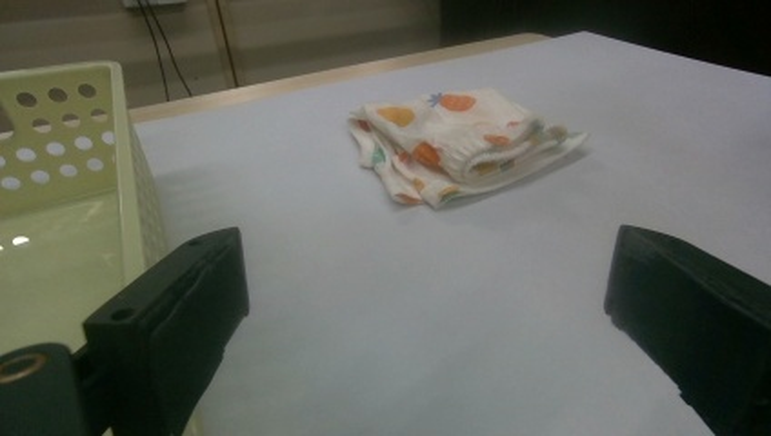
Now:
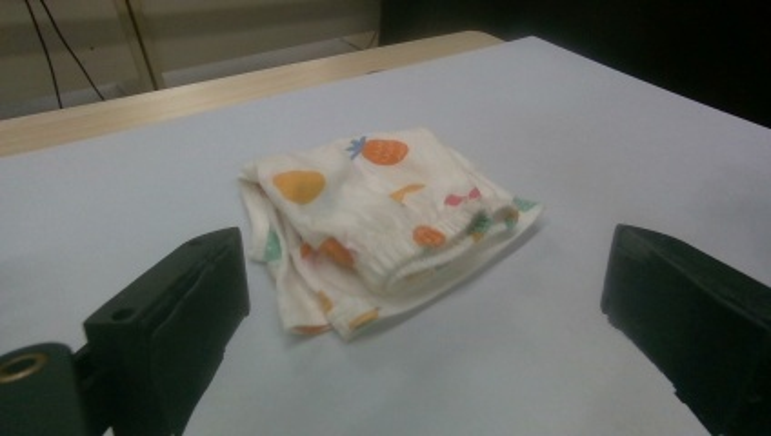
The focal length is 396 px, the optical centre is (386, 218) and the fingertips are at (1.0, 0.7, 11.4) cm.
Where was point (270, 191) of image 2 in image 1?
[375, 119]
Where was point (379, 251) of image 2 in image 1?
[459, 146]
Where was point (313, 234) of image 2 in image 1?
[409, 140]
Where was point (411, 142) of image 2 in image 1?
[478, 96]
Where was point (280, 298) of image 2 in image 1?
[387, 179]
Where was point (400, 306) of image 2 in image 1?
[475, 188]
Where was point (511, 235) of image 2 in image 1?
[562, 150]
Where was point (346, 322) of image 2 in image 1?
[435, 193]
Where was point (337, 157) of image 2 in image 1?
[421, 105]
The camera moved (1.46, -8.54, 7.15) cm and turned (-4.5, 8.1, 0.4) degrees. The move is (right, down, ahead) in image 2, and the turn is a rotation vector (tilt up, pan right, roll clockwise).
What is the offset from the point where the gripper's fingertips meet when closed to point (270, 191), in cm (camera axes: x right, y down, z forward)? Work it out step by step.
Same point in image 1: (375, 119)
Lens distortion: small
Without the rotation = (375, 119) rotated by (4.5, -8.1, -0.4) degrees = (317, 84)
Shift in y = 84 - 191 = -107 px
Pixels from centre = 84 - 218 = -134 px
Depth = (focal length · move down - pixels from centre · move ahead) / shift = (396 · (-8.54) - (-134) · 7.15) / (-107) = (-3381.84 - (-958.1)) / (-107) = -2423.74 / (-107) = 22.7 cm
Right of the camera = (x - centre x) · depth / focal length = (270 - 386) · 22.7 / 396 = -6.6 cm
Down from the camera = (y - centre y) · depth / focal length = (191 - 218) · 22.7 / 396 = -1.5 cm
Offset = (right, down, depth) - fingertips = (-6.6, -1.5, 22.7) - (1.0, 0.7, 11.4) = (-7.6, -2.2, 11.3) cm
Between the fingers? no
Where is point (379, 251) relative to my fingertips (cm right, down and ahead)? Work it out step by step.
Same point in image 1: (459, 146)
Lens distortion: small
Without the rotation = (459, 146) rotated by (4.5, -8.1, -0.4) degrees = (402, 114)
Shift in y = 114 - 251 = -137 px
Pixels from centre = 114 - 218 = -104 px
Depth = (focal length · move down - pixels from centre · move ahead) / shift = (396 · (-8.54) - (-104) · 7.15) / (-137) = (-3381.84 - (-743.6)) / (-137) = -2638.24 / (-137) = 19.3 cm
Right of the camera = (x - centre x) · depth / focal length = (379 - 386) · 19.3 / 396 = -0.3 cm
Down from the camera = (y - centre y) · depth / focal length = (251 - 218) · 19.3 / 396 = 1.6 cm
Offset = (right, down, depth) - fingertips = (-0.3, 1.6, 19.3) - (1.0, 0.7, 11.4) = (-1.3, 0.9, 7.9) cm
Between the fingers? no
